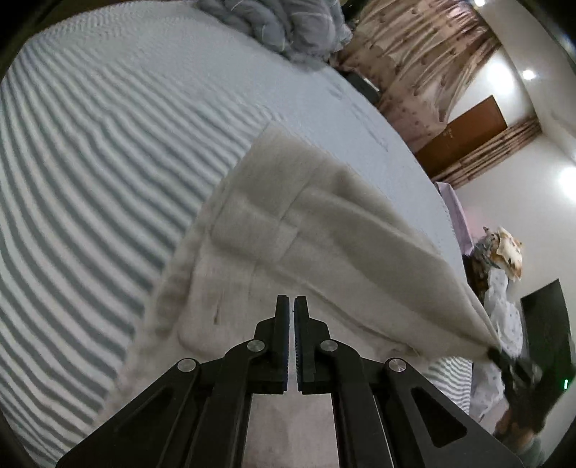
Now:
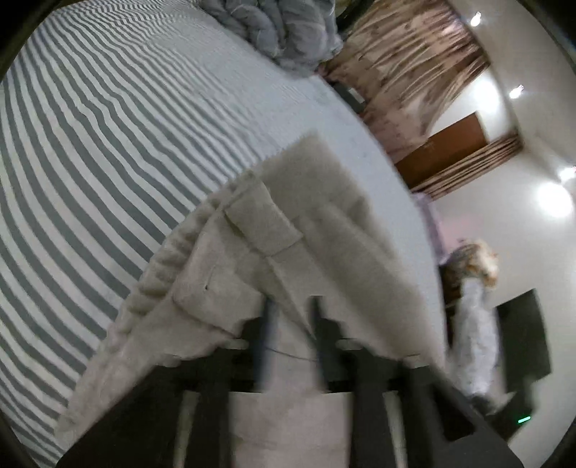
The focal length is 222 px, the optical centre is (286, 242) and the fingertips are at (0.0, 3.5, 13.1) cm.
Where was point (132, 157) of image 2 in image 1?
[129, 180]
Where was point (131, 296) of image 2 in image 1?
[137, 336]
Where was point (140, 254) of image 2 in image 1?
[141, 289]
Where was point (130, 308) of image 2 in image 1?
[138, 350]
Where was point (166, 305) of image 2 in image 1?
[173, 344]
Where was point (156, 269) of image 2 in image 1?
[157, 305]
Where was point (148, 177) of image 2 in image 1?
[149, 200]
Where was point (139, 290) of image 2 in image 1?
[144, 330]
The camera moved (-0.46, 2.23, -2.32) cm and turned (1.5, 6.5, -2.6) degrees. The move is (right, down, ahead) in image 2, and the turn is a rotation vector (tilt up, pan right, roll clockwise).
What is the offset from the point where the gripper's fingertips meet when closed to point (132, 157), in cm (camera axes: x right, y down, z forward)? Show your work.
Same point in image 1: (129, 180)
Lens distortion: too large to triangulate
Depth ≈ 15.5 cm
Right of the camera ≈ -14.0 cm
Down from the camera ≈ -7.7 cm
From the fingertips = (right, down, depth) - fingertips = (-14.0, -7.7, 15.5) - (0.0, 3.5, 13.1) = (-14.0, -11.2, 2.4) cm
Between the fingers? no
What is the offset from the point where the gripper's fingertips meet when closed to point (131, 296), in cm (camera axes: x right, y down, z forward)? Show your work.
Same point in image 1: (137, 336)
Lens distortion: too large to triangulate
Depth ≈ 12.0 cm
Right of the camera ≈ -10.4 cm
Down from the camera ≈ 3.7 cm
From the fingertips = (right, down, depth) - fingertips = (-10.4, 3.7, 12.0) - (0.0, 3.5, 13.1) = (-10.4, 0.2, -1.1) cm
Between the fingers? no
